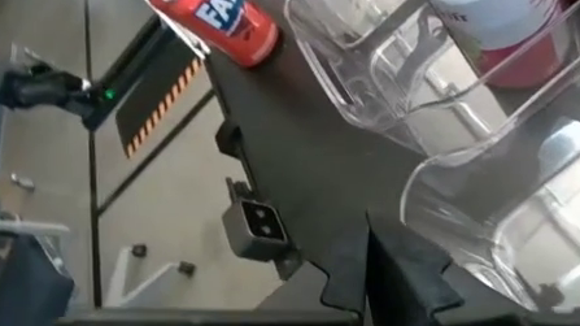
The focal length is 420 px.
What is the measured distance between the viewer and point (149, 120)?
97.57 inches

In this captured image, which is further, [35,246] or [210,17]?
[35,246]

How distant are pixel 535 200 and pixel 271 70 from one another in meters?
0.317

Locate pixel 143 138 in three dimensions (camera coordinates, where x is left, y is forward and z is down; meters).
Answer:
(0.821, 2.449, -0.142)

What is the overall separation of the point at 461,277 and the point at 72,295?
1.614 m

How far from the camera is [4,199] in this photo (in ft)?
10.719

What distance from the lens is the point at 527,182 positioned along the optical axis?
0.871 feet

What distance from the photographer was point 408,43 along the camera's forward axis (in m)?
0.368

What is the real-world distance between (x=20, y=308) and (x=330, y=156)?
4.849 feet

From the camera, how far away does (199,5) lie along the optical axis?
42.2 cm

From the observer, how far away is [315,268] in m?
0.071

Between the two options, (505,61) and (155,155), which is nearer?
(505,61)

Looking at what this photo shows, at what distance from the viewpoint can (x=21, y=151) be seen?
12.227 ft

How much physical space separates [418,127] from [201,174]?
66.23 inches

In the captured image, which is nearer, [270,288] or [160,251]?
[270,288]

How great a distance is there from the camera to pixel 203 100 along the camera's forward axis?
2161 millimetres

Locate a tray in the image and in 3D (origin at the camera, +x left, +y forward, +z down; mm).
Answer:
(518,211), at (-150, 265, 32)

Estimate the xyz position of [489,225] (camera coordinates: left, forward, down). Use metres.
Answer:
(-0.135, 0.274, 0.042)
